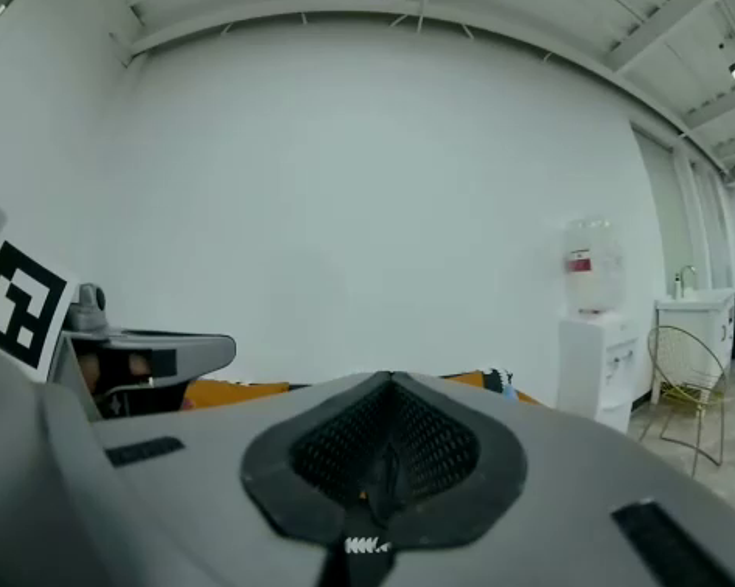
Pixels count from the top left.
### In three-dimensional space, how far apart are the surface at column 510, row 159 and the surface at column 515, row 56? In cm, please.
They're about 99.4 cm apart.

### From this vantage point, how far off is the surface at column 546, row 207? In cm, please.
It's about 97.6 cm away.

### Could you estimate how far the surface at column 328, row 109 is from the camera? In cm, please.
The surface at column 328, row 109 sits about 94.8 cm away.

### how far the surface at column 328, row 109 from the surface at column 241, row 182
In cm, please.
About 55.3 cm apart.

### Please report the distance between the lens and the surface at column 205, row 322. In cm, please.
It's about 95.9 cm away.

### I need to know if the surface at column 241, row 182 is closer than 40 cm to the camera.
no

### What's the distance between the surface at column 459, row 236 and the surface at column 205, row 322? In cm, please.
It comes to 119.1 cm.

